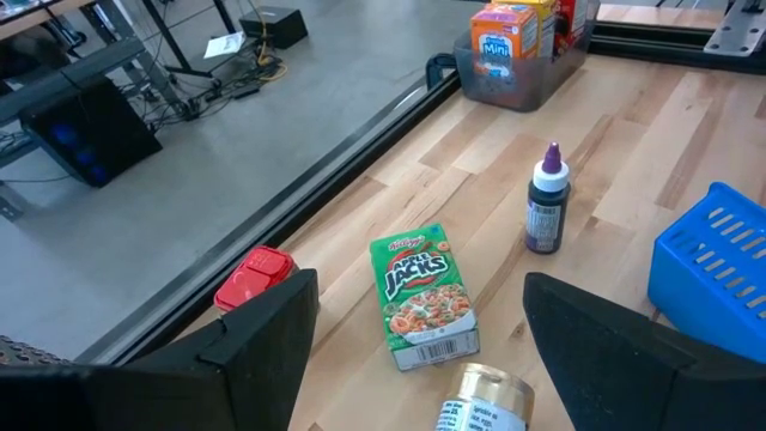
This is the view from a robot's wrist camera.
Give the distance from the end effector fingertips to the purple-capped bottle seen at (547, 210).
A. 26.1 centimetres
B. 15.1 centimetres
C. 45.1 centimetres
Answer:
A
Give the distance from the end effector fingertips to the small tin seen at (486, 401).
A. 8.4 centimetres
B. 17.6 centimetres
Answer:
B
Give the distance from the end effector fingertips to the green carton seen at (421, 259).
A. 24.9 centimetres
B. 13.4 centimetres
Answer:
A
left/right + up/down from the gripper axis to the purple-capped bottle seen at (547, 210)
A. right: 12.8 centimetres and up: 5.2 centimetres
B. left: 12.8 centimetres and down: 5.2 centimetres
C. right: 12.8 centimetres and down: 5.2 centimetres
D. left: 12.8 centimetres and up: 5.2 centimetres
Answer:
C
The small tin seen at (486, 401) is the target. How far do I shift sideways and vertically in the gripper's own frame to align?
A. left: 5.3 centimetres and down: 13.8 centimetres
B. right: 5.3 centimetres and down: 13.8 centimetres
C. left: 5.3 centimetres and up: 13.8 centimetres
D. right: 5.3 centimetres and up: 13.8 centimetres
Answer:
B
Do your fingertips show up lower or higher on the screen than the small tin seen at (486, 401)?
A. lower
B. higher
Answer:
B
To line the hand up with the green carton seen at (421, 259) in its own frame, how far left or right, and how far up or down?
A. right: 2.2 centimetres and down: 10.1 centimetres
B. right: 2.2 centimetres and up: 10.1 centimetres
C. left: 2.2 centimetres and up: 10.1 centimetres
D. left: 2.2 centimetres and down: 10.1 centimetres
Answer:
A
